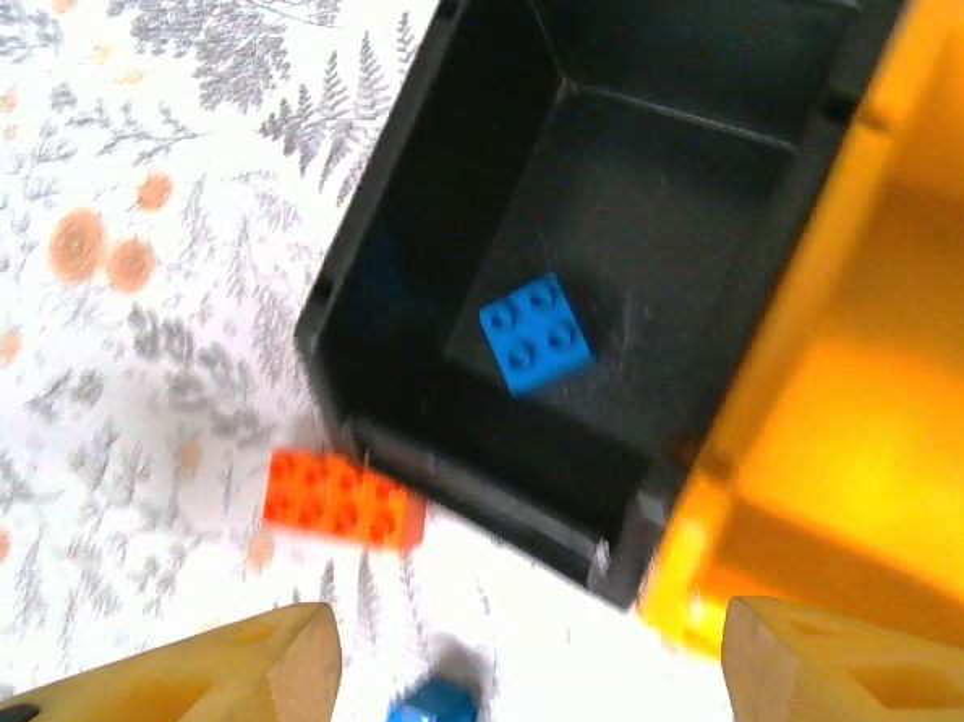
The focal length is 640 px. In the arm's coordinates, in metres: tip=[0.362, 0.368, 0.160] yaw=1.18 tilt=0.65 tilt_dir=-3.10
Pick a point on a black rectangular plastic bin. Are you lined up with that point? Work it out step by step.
Black rectangular plastic bin: pixel (681, 97)
Spot straight below the gripper: (623, 560)
Offset right in the image: about 0.021 m
Offset up in the image: about 0.157 m
Image right, in the arm's axes = (cos(yaw), sin(yaw)) = (cos(1.18), sin(1.18)) = (0.381, 0.925)
Image up, in the arm's axes = (-sin(yaw), cos(yaw)) = (-0.925, 0.381)
Move = offset right * image right + offset up * image up = 0.021 * (0.381, 0.925) + 0.157 * (-0.925, 0.381) = (-0.137, 0.079) m
Goal = tip + move = (0.362, 0.368) + (-0.137, 0.079) = (0.225, 0.447) m
Distance to move = sqrt((-0.137)^2 + 0.079^2) = 0.158 m
Lined up (within 0.02 m)? 0.158 >= 0.02, so no
